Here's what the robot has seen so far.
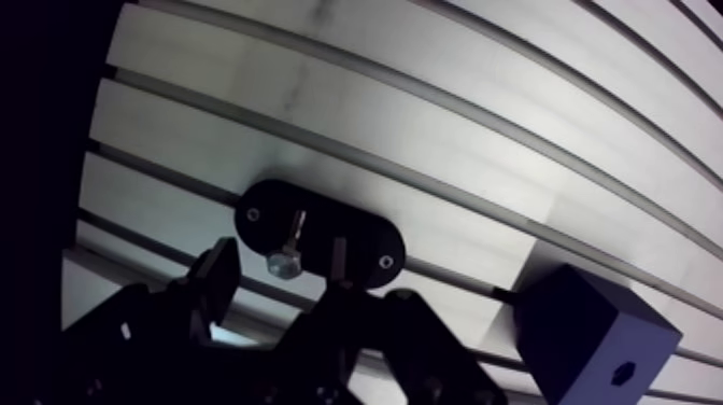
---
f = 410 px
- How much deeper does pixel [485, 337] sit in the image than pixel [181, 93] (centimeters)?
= 4.4
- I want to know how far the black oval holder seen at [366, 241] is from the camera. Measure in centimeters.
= 23.8
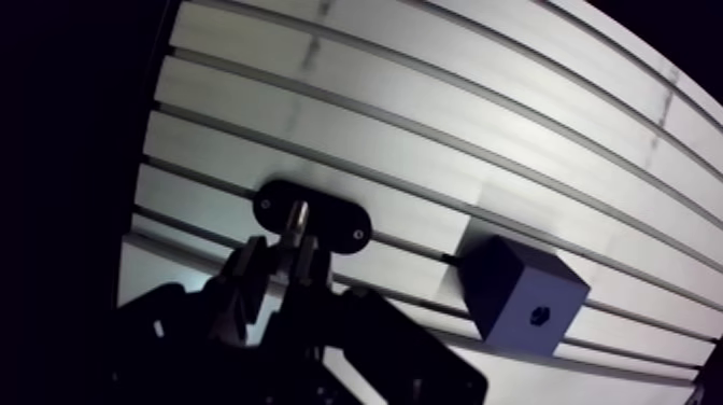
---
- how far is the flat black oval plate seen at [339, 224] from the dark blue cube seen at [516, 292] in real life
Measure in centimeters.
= 15.6
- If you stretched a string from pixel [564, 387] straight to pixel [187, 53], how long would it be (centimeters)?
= 53.1
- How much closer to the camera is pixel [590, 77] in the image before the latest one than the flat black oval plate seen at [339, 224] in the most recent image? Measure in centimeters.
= 12.6
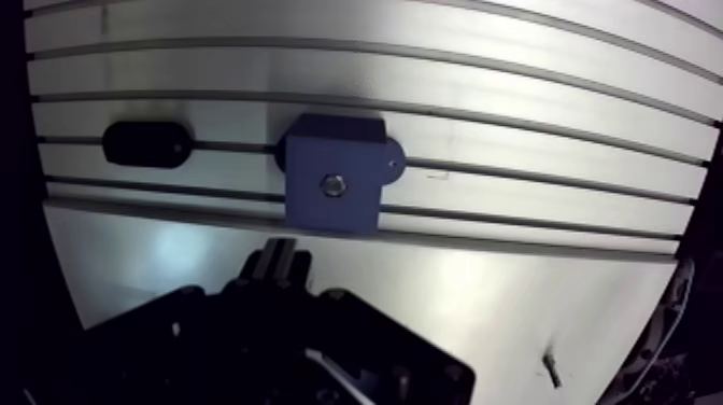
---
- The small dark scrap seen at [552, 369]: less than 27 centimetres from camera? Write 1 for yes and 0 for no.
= 0
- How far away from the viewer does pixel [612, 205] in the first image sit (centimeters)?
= 24.5
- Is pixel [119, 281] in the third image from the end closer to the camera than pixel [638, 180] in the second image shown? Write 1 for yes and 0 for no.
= 1
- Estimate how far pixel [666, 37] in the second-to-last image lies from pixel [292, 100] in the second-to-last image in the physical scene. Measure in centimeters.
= 38.3
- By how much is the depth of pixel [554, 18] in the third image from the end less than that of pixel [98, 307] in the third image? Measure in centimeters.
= 26.0
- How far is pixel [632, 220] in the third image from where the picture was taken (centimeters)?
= 39.0
